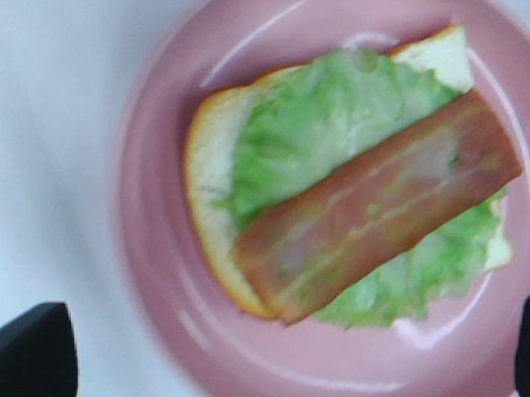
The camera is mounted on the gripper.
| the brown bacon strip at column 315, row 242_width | 4 centimetres |
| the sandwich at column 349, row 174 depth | 22 centimetres |
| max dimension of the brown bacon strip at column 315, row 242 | 12 centimetres |
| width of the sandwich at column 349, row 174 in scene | 13 centimetres |
